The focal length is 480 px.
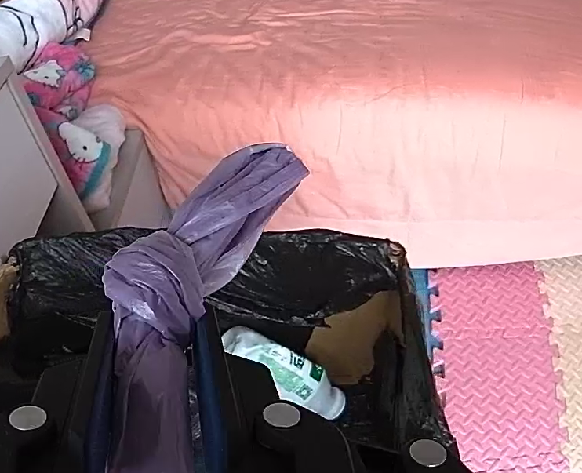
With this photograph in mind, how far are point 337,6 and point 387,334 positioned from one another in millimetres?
856

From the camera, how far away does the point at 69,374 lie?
86mm

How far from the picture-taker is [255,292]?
37.1 centimetres

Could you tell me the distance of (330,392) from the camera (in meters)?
0.433

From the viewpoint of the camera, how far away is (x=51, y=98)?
0.695 m

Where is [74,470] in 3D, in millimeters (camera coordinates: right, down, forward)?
(-31, 38, 64)

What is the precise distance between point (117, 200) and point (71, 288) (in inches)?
14.69

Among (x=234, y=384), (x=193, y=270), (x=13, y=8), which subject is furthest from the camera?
(x=13, y=8)

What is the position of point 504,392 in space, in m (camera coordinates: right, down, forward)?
(0.466, 0.321, 0.904)

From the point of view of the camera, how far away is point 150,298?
10.9 centimetres

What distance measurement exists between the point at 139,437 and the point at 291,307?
0.945 feet

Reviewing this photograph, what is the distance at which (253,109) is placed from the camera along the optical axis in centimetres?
81.6

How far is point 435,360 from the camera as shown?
964mm

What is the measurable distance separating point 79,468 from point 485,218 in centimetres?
99.0

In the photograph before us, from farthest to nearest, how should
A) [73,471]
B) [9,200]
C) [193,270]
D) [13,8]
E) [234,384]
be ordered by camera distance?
[13,8] > [9,200] > [193,270] > [234,384] > [73,471]

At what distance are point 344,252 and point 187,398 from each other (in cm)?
23.5

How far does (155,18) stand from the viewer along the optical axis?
1.026 m

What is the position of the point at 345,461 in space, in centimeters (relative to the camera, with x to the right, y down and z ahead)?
(1.1, 3.5, 7.1)

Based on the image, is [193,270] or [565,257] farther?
[565,257]

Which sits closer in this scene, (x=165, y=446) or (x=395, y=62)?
(x=165, y=446)

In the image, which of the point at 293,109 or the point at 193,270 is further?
the point at 293,109

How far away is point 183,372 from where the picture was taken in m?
0.106

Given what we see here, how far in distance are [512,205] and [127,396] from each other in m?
0.962
